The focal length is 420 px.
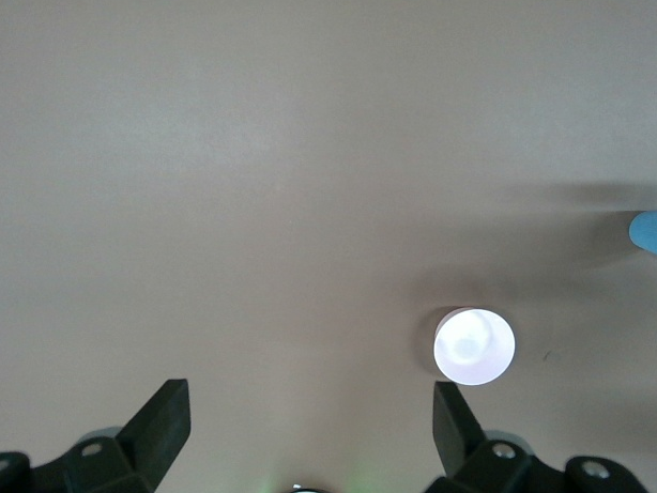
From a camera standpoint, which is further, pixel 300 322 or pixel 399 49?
pixel 300 322

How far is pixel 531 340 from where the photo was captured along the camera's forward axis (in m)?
0.632

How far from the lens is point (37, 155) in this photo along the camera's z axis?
23.85 inches

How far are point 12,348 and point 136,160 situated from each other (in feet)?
1.196

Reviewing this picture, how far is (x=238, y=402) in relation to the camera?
0.663 meters

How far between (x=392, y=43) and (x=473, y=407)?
22.18 inches

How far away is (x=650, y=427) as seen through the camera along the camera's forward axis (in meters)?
0.650

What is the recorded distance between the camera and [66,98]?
0.591 meters

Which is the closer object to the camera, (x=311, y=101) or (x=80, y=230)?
(x=311, y=101)

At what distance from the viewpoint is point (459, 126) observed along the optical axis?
58.1cm

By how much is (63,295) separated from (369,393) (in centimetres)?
49.8

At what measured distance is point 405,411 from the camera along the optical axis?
2.156 feet

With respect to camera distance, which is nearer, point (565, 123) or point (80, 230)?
point (565, 123)

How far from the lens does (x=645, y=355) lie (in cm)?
63.0

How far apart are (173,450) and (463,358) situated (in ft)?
1.853

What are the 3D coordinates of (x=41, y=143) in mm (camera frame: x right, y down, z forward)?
(-415, -148, 603)

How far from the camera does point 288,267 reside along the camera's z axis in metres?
0.623

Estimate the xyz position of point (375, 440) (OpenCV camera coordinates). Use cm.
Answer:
(7.6, 31.5, 66.7)

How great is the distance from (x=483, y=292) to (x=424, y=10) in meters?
0.408

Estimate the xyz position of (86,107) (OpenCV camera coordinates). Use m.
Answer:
(-0.344, -0.197, 0.592)

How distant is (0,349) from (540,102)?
89.7cm
